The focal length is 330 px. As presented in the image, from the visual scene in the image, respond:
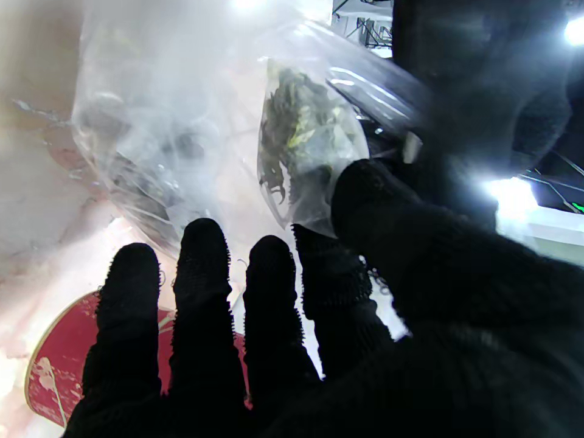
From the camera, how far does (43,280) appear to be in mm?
220

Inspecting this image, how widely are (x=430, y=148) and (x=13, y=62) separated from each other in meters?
0.225

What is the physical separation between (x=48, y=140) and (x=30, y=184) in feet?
0.103

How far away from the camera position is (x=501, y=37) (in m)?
0.125

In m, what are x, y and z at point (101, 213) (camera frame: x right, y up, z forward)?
(-0.159, 0.004, 0.264)

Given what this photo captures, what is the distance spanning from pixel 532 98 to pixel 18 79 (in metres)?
0.254

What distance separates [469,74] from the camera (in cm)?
13.0

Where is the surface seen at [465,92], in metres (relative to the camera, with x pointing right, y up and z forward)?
(0.065, 0.048, 0.131)

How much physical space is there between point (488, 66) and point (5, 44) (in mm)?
237

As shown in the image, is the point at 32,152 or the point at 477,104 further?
the point at 32,152

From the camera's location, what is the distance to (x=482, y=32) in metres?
0.125

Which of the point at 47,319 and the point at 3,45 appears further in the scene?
the point at 47,319

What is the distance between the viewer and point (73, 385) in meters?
0.212

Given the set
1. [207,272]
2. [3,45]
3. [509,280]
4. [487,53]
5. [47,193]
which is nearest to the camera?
[509,280]

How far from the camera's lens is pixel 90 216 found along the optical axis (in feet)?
0.828

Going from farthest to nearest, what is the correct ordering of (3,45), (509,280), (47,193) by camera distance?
(47,193) → (3,45) → (509,280)

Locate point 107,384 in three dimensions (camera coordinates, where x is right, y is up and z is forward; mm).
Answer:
(-47, -42, 81)

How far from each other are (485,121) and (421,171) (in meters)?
0.028

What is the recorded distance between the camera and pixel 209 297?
101mm

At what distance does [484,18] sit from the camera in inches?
4.87

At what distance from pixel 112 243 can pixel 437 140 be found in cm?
26.5

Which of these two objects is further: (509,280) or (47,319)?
(47,319)

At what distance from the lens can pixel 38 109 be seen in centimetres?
19.3
